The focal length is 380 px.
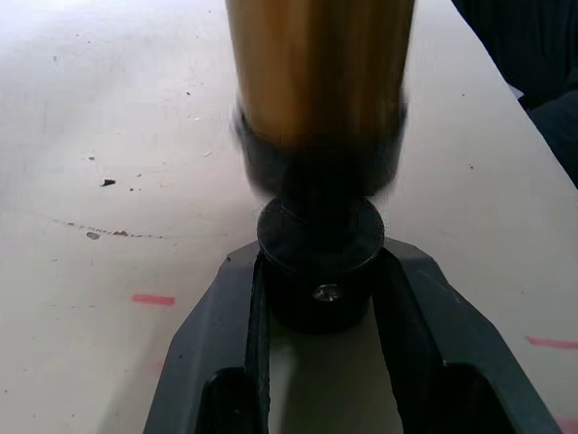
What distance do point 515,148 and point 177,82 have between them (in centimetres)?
15.4

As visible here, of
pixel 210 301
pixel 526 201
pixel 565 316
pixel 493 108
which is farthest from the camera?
pixel 493 108

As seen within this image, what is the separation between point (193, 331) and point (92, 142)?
116 millimetres

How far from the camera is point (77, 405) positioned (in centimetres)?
8.3

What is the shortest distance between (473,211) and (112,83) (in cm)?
17.0

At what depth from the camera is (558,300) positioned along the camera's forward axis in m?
0.105

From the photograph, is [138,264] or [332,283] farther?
[138,264]

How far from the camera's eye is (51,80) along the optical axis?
0.184m

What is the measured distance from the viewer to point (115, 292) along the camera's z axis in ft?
0.334

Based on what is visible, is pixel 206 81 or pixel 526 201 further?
pixel 206 81

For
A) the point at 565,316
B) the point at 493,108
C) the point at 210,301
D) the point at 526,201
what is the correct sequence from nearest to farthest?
the point at 210,301 → the point at 565,316 → the point at 526,201 → the point at 493,108

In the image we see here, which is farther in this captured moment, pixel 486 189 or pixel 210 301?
pixel 486 189

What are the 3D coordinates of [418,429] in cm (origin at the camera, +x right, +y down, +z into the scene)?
(2.3, 3.8, 6.8)

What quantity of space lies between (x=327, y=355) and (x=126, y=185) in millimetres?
88

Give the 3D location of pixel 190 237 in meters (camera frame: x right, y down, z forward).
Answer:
(-0.030, 0.006, 0.115)

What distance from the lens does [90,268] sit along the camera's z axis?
0.355ft

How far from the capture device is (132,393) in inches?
3.30

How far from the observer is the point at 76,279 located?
10.5 centimetres

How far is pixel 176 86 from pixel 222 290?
140mm

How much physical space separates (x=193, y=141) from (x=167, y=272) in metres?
0.063

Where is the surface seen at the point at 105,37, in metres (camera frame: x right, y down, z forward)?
(-0.110, -0.107, 0.222)

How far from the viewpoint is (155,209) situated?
12.3cm

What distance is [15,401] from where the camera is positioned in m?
0.083
